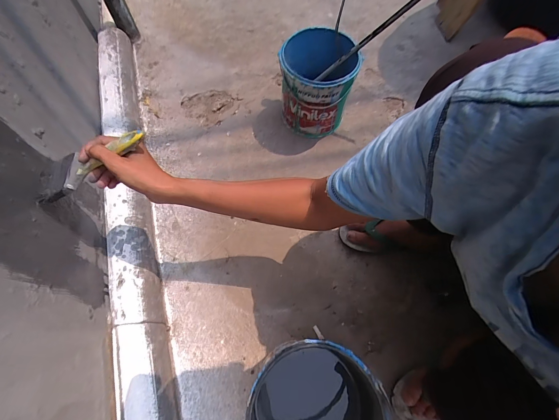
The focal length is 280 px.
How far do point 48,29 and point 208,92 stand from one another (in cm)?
37.7

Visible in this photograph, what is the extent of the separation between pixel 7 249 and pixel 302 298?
484 mm

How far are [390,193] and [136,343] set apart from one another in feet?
1.575

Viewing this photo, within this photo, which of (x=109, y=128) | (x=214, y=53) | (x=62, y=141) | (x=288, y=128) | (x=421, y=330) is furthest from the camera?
(x=214, y=53)

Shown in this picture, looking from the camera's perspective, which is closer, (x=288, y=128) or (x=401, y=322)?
(x=401, y=322)

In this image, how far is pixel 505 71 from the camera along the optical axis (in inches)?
7.60

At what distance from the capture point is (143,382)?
0.459 m

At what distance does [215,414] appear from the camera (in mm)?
505

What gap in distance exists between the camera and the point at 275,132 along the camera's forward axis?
30.37 inches

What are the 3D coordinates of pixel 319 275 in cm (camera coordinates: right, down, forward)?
(8.9, 14.7, 61.7)

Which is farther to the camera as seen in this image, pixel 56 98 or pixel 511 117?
pixel 56 98

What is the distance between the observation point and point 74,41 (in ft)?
2.295

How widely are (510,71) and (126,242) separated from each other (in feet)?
2.011

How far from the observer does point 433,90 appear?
342 millimetres

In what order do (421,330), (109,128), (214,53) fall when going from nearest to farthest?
(421,330)
(109,128)
(214,53)

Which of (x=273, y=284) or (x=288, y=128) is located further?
(x=288, y=128)

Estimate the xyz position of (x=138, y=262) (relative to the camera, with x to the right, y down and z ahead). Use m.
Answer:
(-0.278, 0.102, 0.543)

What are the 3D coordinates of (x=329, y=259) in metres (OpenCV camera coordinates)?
(0.115, 0.113, 0.633)

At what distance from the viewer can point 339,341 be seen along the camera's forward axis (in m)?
0.574

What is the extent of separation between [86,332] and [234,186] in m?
0.330

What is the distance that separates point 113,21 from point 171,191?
2.698 ft

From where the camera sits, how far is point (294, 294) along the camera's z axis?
0.599m

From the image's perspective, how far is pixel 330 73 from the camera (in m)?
0.703
